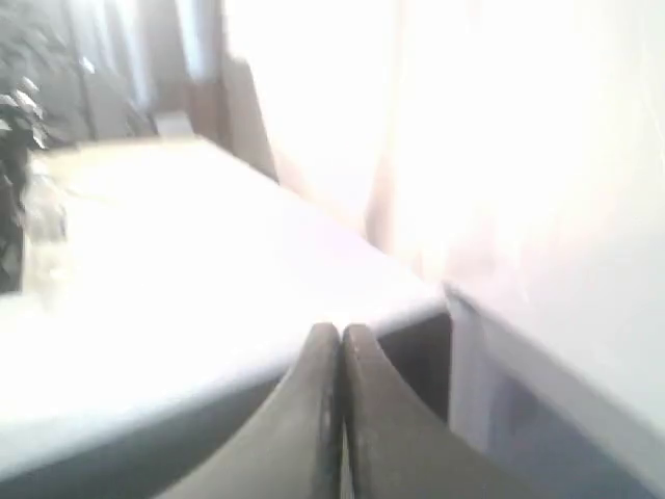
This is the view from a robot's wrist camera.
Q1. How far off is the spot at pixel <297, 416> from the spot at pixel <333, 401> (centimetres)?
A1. 1.3

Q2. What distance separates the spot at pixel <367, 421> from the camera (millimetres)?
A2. 78

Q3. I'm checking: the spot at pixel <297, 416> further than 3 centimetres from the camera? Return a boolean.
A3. True

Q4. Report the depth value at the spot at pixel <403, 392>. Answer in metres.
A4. 0.088

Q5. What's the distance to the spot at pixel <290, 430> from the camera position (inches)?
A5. 2.9

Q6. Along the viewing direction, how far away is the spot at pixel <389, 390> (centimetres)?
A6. 8.8

